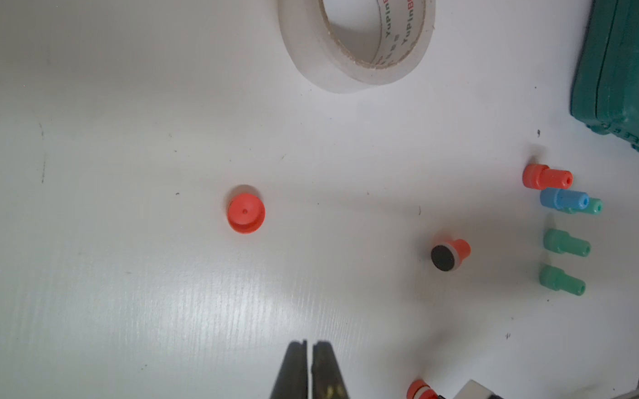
<question>i need the depth for the point at 360,138
Measure in meters.</question>
<answer>0.247</answer>
<question>Ranking the point at 433,38 and the point at 107,179 by distance from the camera, which comes out farther?</question>
<answer>point at 433,38</answer>
<question>is the point at 44,175 more distant from the lens than the point at 474,184
Answer yes or no.</question>
<answer>no</answer>
<question>Find the distance between the point at 364,22 and the camera. Measure in meters.</question>
<answer>0.231</answer>
<question>Estimate how far from the lens the point at 238,80 is. Measure in meters.</question>
<answer>0.200</answer>
<question>The point at 474,184 and the point at 360,138: distance in meters?</question>
<answer>0.144</answer>
